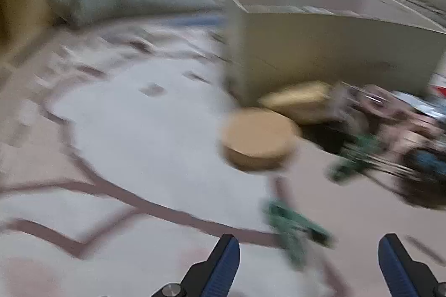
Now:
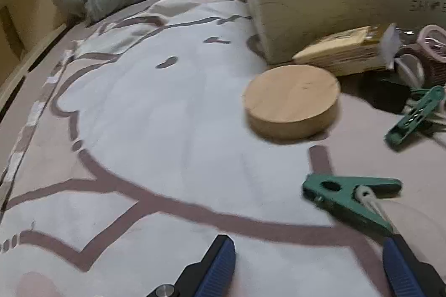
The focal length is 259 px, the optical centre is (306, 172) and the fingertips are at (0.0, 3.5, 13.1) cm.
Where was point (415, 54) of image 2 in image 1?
[358, 109]
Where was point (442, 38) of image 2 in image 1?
[382, 96]
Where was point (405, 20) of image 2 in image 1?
[355, 77]
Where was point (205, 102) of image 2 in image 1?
[188, 132]
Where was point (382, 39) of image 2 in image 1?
[332, 97]
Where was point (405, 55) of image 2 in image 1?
[350, 109]
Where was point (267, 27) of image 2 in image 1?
[247, 77]
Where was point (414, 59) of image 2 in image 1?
[358, 112]
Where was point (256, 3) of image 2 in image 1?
[236, 51]
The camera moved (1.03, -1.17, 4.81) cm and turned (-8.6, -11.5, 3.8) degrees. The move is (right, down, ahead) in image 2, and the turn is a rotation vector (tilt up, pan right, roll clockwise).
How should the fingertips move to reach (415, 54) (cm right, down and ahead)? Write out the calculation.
In image 1: (358, 109)
Lens distortion: too large to triangulate
Estimated depth ≈ 16.1 cm
Right of the camera ≈ 7.9 cm
Down from the camera ≈ -8.5 cm
Offset = (right, down, depth) - fingertips = (7.9, -8.5, 16.1) - (0.0, 3.5, 13.1) = (7.9, -12.0, 3.0) cm
Between the fingers? no
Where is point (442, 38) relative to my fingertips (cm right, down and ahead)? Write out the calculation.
In image 1: (382, 96)
Lens distortion: too large to triangulate
Estimated depth ≈ 15.7 cm
Right of the camera ≈ 10.3 cm
Down from the camera ≈ -10.2 cm
Offset = (right, down, depth) - fingertips = (10.3, -10.2, 15.7) - (0.0, 3.5, 13.1) = (10.3, -13.7, 2.6) cm
Between the fingers? no
